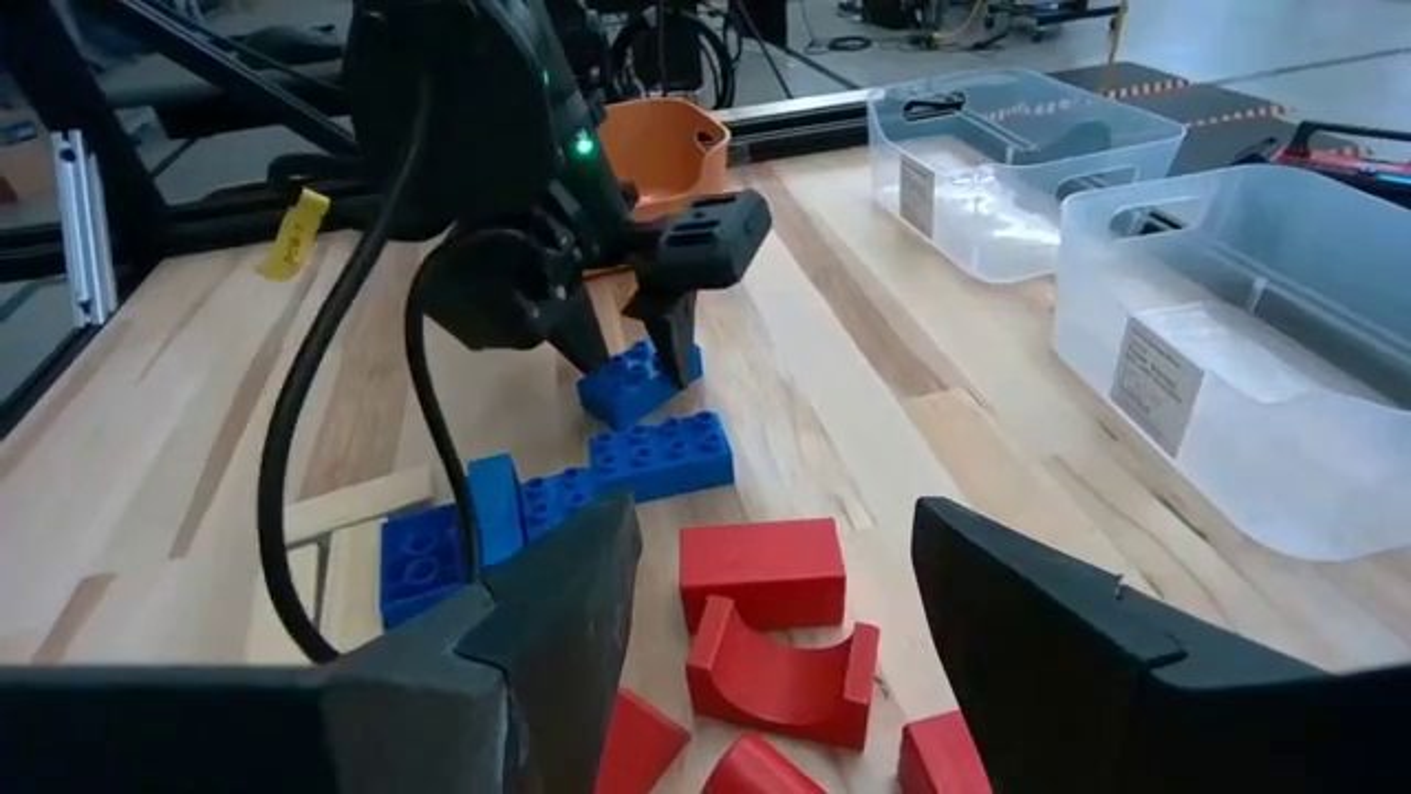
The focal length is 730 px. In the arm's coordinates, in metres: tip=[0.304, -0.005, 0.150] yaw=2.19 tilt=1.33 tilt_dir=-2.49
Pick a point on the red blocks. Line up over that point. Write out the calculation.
Red blocks: pixel (761, 578)
Going straight down, the gripper lands: below the picture
Error right in the picture ≈ -0.008 m
Error up in the picture ≈ 0.098 m
Picture right, in the arm's axes = (cos(yaw), sin(yaw)) = (cos(2.19), sin(2.19)) = (-0.580, 0.814)
Picture up, in the arm's axes = (-sin(yaw), cos(yaw)) = (-0.814, -0.580)
Move = error right × picture right + error up × picture up = -0.008 × (-0.580, 0.814) + 0.098 × (-0.814, -0.580) = (-0.075, -0.063) m
Goal = tip + move = (0.304, -0.005) + (-0.075, -0.063) = (0.229, -0.068) m
Length of the move = √((-0.075)² + (-0.063)²) = 0.098 m
Lined up to begin with (within 0.02 m)? 0.098 ≥ 0.02, so no
